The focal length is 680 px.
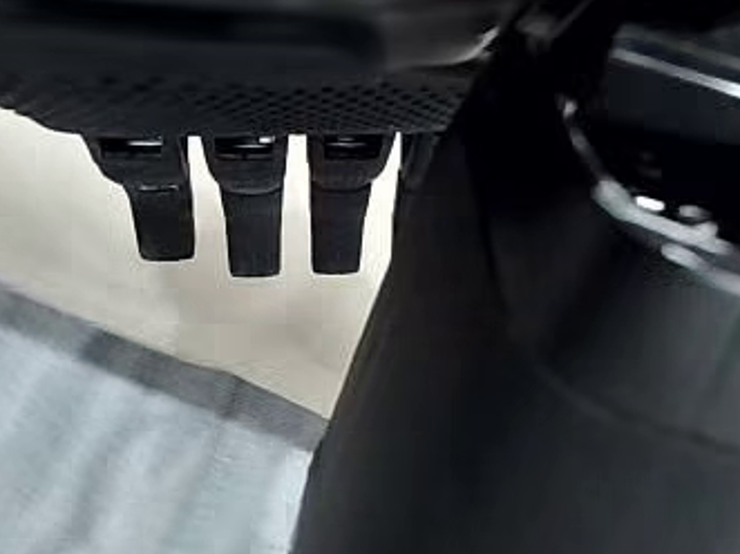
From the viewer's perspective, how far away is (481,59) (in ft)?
0.232

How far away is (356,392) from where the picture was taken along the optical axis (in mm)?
75

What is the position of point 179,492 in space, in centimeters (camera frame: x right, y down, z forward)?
(-17.2, 19.2, 62.1)

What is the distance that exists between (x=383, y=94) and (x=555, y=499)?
0.047 m

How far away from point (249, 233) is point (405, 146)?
0.049 metres

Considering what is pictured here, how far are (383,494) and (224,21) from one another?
4.8 cm

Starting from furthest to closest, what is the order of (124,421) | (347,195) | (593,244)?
(124,421), (347,195), (593,244)

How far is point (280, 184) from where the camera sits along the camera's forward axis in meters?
0.152

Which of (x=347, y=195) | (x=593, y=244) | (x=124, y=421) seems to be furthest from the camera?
(x=124, y=421)

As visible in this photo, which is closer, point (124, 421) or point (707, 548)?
point (707, 548)

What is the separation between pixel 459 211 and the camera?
6.1cm

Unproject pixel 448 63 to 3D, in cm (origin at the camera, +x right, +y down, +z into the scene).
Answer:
(0.8, -2.3, 7.0)

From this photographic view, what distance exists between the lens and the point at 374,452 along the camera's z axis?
0.070 metres

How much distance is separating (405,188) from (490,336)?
0.090 m

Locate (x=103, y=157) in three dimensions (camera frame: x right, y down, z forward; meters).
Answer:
(-0.050, -0.022, 0.122)

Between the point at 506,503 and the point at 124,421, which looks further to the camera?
the point at 124,421

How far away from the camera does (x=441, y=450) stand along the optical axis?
6.3 cm

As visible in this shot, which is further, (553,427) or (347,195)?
(347,195)

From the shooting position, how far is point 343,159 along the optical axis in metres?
0.132

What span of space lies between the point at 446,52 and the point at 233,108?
3.1cm

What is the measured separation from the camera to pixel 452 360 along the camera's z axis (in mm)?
61

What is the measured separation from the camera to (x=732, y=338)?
49mm
